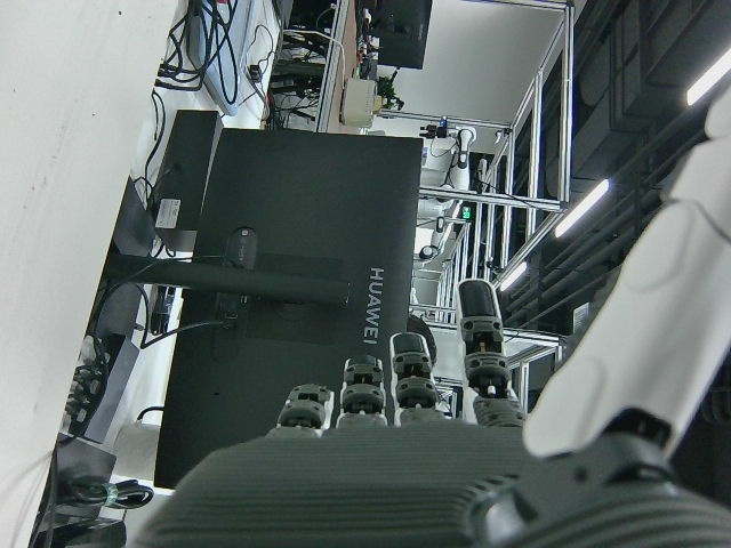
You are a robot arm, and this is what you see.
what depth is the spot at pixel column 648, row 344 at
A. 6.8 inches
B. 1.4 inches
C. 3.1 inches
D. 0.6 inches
C
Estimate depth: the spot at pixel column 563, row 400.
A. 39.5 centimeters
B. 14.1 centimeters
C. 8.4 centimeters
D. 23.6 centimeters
C
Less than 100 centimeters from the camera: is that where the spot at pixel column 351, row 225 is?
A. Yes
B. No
A
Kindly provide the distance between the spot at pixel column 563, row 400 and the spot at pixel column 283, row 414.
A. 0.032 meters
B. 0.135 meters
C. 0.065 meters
B
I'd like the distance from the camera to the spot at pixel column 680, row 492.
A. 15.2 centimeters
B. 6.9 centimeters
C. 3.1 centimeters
B
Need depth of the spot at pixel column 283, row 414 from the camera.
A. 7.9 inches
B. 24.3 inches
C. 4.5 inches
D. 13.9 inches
A
